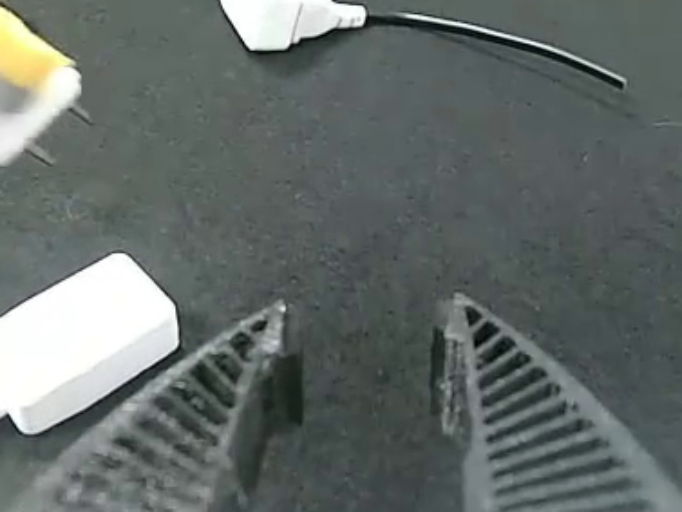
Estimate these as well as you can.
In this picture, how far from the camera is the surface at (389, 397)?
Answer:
23.0 centimeters
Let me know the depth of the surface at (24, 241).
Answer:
26.2 centimeters
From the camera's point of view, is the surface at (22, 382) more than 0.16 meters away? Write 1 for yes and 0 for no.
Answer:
1
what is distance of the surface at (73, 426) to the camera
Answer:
22.2 centimeters
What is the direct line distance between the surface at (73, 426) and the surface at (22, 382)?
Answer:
1.8 centimeters
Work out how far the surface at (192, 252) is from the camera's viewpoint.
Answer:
26.1 centimeters
